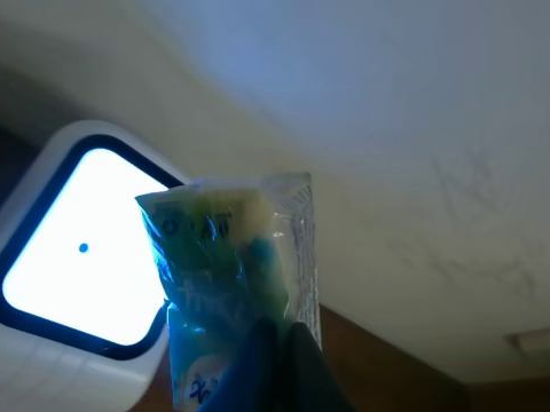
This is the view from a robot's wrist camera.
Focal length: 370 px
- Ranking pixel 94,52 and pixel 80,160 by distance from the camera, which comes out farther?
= pixel 94,52
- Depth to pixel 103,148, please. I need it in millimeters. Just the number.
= 172
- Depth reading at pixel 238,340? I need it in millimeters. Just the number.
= 93
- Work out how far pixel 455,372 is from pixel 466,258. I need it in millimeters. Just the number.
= 375
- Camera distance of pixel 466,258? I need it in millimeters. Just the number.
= 325
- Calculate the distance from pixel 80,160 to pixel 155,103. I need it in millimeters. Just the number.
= 66
